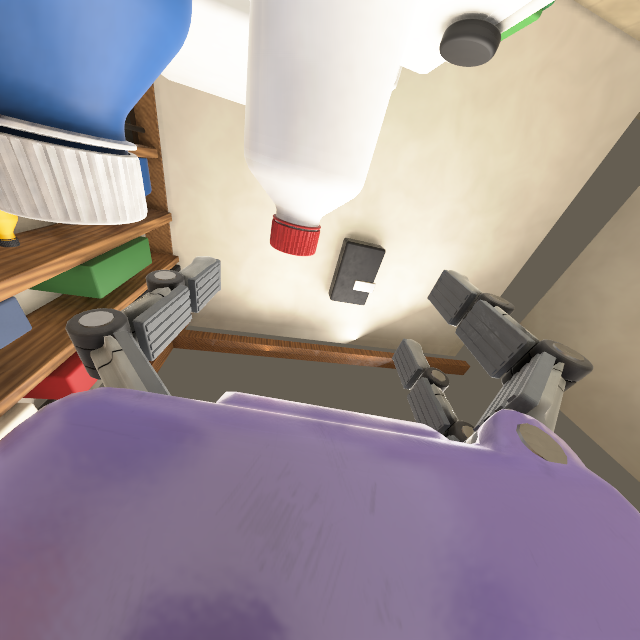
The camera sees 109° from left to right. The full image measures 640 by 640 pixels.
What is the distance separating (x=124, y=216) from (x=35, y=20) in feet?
0.149

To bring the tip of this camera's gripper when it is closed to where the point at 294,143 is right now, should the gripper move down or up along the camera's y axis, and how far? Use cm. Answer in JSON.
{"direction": "up", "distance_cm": 10.6}

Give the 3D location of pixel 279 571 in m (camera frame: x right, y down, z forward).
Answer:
(-0.004, 0.022, 0.020)

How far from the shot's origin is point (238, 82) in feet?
2.208

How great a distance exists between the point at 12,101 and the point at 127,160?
0.96 inches

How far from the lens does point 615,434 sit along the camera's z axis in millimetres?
2116

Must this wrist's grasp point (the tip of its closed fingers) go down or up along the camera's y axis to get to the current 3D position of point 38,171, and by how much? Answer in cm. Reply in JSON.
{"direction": "up", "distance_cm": 2.8}

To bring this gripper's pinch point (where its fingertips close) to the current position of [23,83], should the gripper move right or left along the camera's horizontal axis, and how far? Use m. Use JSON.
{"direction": "left", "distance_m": 0.077}

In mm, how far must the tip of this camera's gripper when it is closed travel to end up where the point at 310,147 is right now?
105

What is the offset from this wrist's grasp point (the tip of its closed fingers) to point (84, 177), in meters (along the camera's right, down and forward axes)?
(-0.076, -0.030, -0.076)

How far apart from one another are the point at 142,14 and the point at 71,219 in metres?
0.060

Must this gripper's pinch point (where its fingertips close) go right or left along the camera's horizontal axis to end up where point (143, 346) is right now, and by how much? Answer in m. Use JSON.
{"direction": "left", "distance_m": 0.068}

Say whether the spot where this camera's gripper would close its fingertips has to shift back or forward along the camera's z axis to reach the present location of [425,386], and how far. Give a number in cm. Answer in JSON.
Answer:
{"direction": "back", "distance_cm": 1.8}

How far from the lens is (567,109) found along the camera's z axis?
5.230ft

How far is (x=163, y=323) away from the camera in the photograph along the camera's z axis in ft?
0.295

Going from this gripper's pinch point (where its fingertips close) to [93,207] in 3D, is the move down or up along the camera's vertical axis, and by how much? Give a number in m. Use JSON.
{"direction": "up", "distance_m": 0.023}

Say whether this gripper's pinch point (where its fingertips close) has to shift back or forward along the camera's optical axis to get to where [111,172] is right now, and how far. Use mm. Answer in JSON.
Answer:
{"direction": "back", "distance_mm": 70}

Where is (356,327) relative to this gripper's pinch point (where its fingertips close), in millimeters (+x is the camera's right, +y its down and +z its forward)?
(402, 97, 2344)

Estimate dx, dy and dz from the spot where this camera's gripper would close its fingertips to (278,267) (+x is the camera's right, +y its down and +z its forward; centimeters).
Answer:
(-37.2, -45.4, 186.1)

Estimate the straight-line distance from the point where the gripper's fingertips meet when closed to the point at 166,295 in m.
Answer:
0.084
